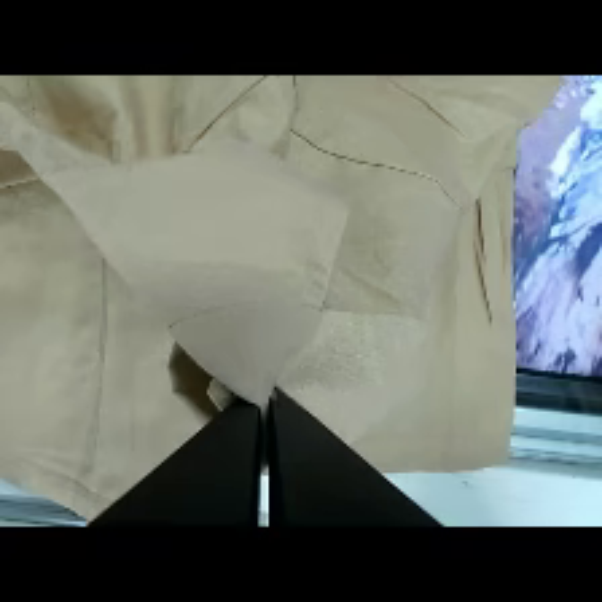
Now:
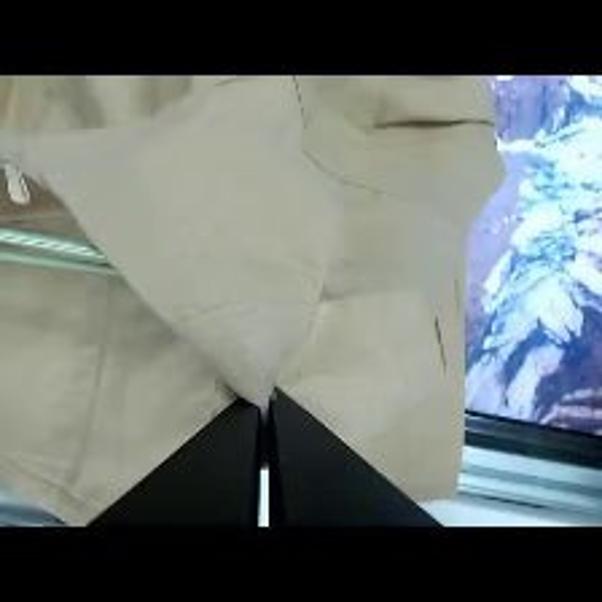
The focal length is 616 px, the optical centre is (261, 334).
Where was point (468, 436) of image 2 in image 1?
[520, 396]
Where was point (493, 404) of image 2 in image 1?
[543, 359]
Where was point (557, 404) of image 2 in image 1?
out of view
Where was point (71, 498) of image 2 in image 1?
[86, 491]
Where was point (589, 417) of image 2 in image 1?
out of view
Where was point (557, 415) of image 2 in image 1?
out of view
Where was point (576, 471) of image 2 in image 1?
out of view
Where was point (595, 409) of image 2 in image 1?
out of view
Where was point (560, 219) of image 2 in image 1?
out of view
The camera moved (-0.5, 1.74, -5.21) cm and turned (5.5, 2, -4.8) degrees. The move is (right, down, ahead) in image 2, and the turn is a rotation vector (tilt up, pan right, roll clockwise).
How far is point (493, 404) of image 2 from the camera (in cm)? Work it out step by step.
Same point in image 1: (543, 359)
Lens distortion: small
Corrected for the turn = (543, 359) rotated by (-5.5, -2, 4.8) degrees = (515, 440)
Shift in y = 440 − 404 = 36 px
Pixels from centre = 440 − 334 = 106 px
Depth = (focal length × move down − pixels from centre × move ahead) / shift = (616 × 1.74 − 106 × (-5.21)) / 36 = (1071.84 − (-552.26)) / 36 = 1624.1 / 36 = 45.1 cm
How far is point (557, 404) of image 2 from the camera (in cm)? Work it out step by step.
Same point in image 1: out of view, so can't triangulate
Depth ≈ 45.1 cm
